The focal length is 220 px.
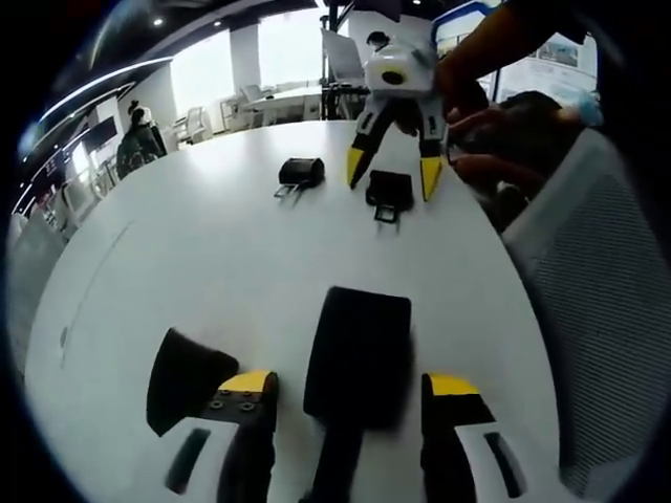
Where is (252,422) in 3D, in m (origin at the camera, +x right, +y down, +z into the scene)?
(-0.034, 0.056, 0.061)

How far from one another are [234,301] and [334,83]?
0.772m

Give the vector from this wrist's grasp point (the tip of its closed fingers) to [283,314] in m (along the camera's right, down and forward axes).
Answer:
(-0.047, -0.026, 0.032)

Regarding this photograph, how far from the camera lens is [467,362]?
123 millimetres

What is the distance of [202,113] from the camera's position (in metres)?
2.658

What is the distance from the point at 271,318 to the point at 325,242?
0.268 feet

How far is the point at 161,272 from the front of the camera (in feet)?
0.567

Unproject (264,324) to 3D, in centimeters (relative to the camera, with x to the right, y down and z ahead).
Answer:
(-5.6, 3.9, 14.3)

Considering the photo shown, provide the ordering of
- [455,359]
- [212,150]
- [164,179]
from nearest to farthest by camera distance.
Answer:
[455,359] < [164,179] < [212,150]

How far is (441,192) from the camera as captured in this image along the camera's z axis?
25.6 cm

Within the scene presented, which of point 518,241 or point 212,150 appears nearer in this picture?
point 518,241

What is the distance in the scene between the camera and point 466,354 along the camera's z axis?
12.6 centimetres

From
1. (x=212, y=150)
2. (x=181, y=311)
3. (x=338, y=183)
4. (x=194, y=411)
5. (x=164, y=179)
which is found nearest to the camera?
(x=194, y=411)

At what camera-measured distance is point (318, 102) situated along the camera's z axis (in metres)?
1.345

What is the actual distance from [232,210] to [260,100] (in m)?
1.956

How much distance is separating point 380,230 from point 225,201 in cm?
19.8

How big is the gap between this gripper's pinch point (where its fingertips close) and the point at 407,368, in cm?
3.5

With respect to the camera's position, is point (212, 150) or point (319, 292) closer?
point (319, 292)

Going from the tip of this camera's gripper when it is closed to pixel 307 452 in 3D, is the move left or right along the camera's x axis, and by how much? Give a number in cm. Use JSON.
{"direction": "left", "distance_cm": 2.5}

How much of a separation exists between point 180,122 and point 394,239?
444.3 cm

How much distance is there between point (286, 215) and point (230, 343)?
0.459ft

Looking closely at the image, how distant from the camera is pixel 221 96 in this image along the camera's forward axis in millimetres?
2790

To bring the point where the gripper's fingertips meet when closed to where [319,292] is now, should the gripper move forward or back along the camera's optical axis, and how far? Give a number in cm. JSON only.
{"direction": "forward", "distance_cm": 4.4}

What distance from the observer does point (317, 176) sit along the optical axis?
0.855ft

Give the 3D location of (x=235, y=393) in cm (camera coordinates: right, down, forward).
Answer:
(-4.9, 5.6, 7.8)

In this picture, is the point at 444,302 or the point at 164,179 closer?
the point at 444,302

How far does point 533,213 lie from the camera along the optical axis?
0.170 metres
